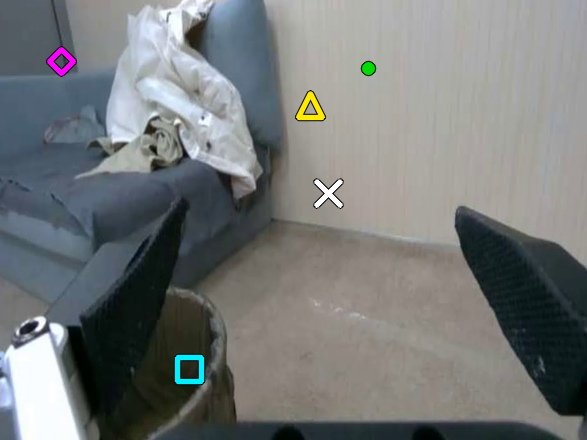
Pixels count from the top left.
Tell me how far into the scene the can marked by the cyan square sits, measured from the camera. approximately 0.456 m
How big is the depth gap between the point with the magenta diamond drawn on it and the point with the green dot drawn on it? approximately 0.717 m
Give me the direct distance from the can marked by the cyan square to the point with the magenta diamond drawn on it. approximately 1.900 m
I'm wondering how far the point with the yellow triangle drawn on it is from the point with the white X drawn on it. approximately 0.253 m
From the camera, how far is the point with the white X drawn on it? approximately 1.201 m
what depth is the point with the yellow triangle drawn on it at approximately 1.158 m
